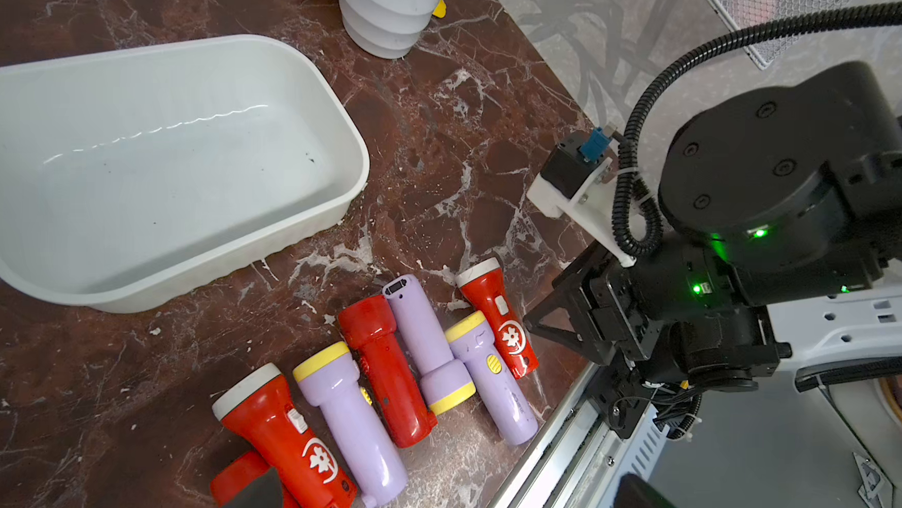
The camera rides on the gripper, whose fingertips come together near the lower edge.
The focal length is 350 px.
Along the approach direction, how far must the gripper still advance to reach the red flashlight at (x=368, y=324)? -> 18.6 cm more.
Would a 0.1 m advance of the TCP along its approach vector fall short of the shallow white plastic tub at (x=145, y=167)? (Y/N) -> Y
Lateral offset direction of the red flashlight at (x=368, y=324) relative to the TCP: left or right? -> Left!
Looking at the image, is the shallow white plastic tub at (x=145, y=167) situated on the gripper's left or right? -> Going by the photo, left.
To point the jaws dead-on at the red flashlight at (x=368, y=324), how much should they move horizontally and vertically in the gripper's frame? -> Move 6.5 cm left and 6.2 cm down.
